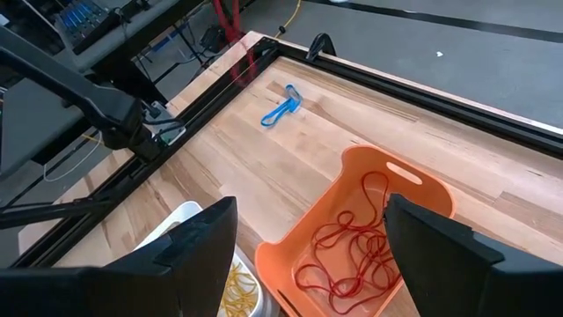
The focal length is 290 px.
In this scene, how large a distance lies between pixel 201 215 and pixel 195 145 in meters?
0.552

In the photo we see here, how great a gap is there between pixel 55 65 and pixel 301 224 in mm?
461

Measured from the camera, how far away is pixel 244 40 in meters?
0.780

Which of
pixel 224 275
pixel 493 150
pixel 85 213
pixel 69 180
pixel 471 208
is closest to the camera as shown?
pixel 224 275

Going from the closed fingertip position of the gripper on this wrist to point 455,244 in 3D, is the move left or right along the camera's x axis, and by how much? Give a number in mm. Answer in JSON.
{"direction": "right", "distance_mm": 30}

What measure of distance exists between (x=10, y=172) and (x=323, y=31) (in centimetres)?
208.5

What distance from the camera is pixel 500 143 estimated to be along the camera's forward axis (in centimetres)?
38.1

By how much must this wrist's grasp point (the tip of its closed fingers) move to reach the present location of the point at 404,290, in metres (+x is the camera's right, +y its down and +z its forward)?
(0.124, 0.133, 0.219)

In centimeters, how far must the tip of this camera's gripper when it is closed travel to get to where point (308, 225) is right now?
28.0

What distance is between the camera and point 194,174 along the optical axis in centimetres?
56.2

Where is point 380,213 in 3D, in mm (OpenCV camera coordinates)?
(124, 73, 384)

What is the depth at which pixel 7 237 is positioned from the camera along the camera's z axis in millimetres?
2026

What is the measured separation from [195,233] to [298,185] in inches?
15.39

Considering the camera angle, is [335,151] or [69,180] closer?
[335,151]

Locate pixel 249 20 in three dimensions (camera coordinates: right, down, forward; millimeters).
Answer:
(-381, -1368, 2828)

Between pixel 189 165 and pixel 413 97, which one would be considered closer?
pixel 413 97

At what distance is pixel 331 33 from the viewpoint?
7.186 feet

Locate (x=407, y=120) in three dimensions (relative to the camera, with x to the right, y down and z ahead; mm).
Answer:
(191, -61, 455)

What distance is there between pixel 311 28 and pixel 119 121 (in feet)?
7.067

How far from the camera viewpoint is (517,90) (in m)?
1.359

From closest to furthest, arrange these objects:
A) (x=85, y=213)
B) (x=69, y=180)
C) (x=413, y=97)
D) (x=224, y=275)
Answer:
1. (x=224, y=275)
2. (x=413, y=97)
3. (x=85, y=213)
4. (x=69, y=180)

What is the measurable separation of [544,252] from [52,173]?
10.240ft

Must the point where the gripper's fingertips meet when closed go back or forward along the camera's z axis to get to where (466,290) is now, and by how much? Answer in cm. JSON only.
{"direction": "back", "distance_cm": 4.5}

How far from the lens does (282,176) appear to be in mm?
482

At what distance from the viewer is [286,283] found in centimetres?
35.7

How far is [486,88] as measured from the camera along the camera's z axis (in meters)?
1.423
